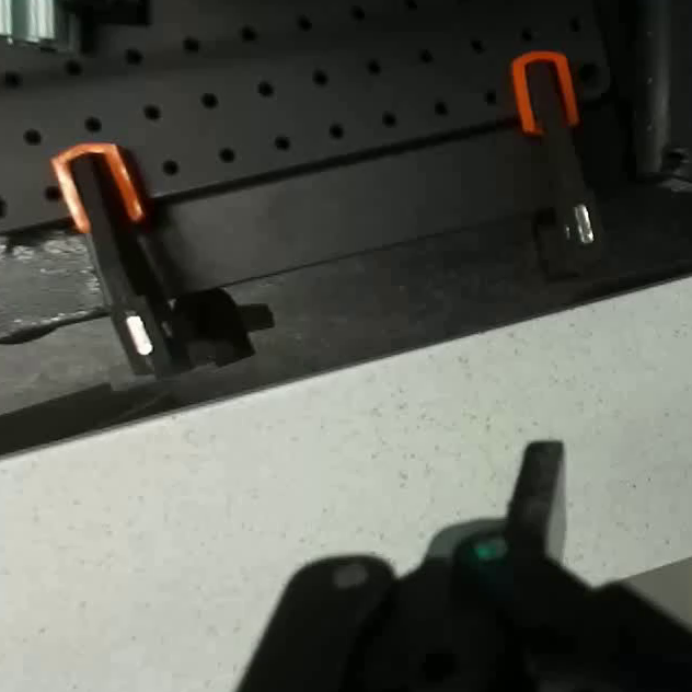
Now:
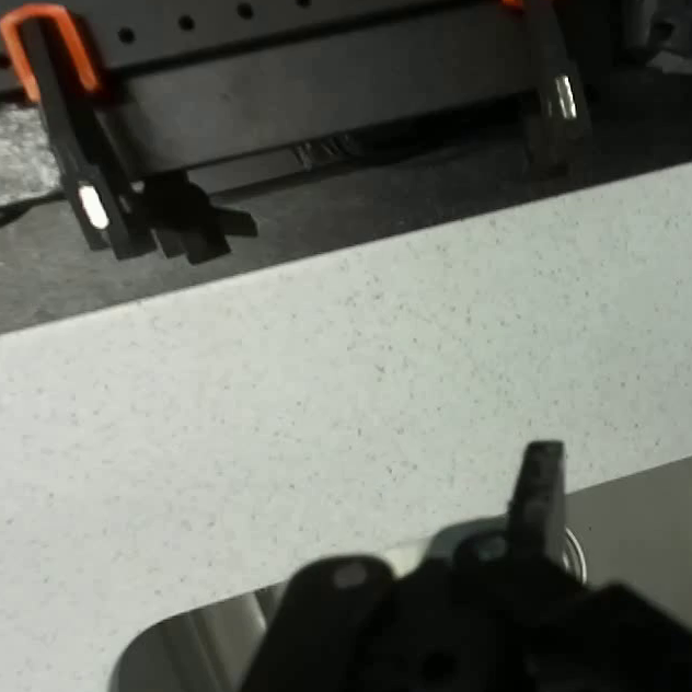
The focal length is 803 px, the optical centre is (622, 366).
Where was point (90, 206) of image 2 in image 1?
[136, 334]
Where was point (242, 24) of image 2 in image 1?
[279, 155]
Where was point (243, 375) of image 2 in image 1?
[272, 483]
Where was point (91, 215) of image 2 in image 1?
[137, 342]
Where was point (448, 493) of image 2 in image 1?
hidden
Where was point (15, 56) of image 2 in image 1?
[67, 190]
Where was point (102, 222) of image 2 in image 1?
[146, 349]
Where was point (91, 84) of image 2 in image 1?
[136, 214]
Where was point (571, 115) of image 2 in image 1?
[588, 240]
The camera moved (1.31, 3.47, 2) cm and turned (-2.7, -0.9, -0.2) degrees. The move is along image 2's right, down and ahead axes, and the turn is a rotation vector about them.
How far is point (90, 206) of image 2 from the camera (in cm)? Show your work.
Match in image 1: (136, 334)
Lens distortion: small
With the camera's turn undone = (136, 334) rotated by (2.7, 0.9, 0.2) degrees = (152, 295)
Shift in y = 295 − 206 = 89 px
Pixels from centre = 295 − 366 = -71 px
Depth = (focal length × move down − pixels from centre × move ahead) ÷ shift = (803 × 3.47 − (-71) × 2) ÷ 89 = (2786.41 − (-142)) ÷ 89 = 2928.41 ÷ 89 = 32.9 cm
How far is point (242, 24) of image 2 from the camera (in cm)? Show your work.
Match in image 1: (279, 155)
Lens distortion: small
With the camera's turn undone = (279, 155) rotated by (2.7, 0.9, 0.2) degrees = (290, 114)
Shift in y = 114 − 24 = 90 px
Pixels from centre = 114 − 366 = -252 px
Depth = (focal length × move down − pixels from centre × move ahead) ÷ shift = (803 × 3.47 − (-252) × 2) ÷ 90 = (2786.41 − (-504)) ÷ 90 = 3290.41 ÷ 90 = 36.6 cm
